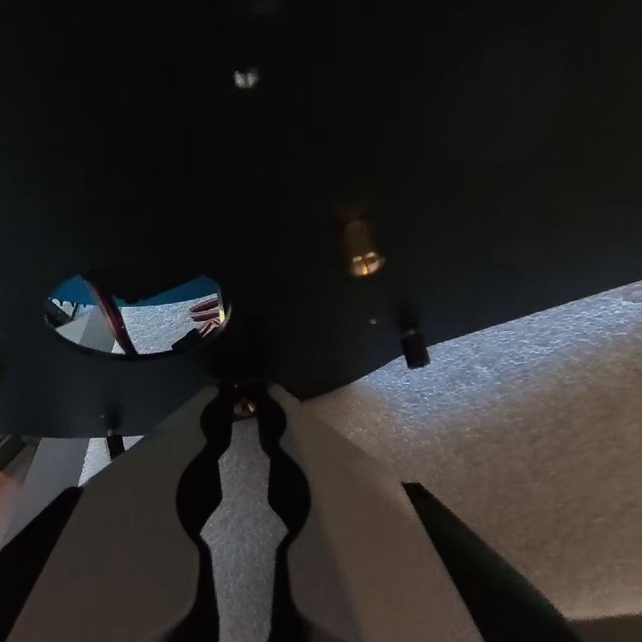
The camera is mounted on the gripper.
How far from the camera would you say pixel 311,85 is (mm)? Tell me briefly. -> Roughly 77 mm.
How far from the camera would you say pixel 171,618 is (mm)? Tell me briefly. -> Roughly 61 mm.
How far from the camera would you say pixel 521,18 is (mm)? Tell me briefly. -> Roughly 77 mm.
How far from the camera would you say pixel 553,148 is (mm)? Tell me briefly. -> Roughly 99 mm.
